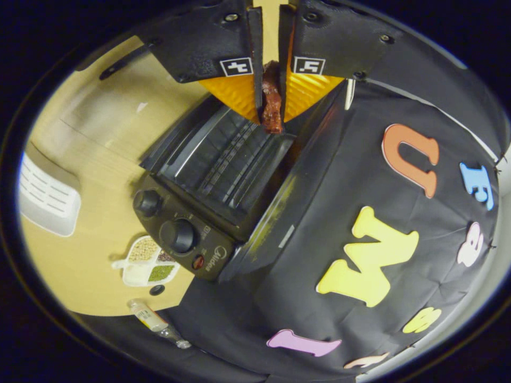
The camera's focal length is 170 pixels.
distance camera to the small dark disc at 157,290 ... 344 mm
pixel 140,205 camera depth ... 162 mm
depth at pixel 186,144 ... 220 mm
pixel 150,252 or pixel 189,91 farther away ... Pixel 150,252
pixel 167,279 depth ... 353 mm
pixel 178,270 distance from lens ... 394 mm
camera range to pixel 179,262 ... 142 mm
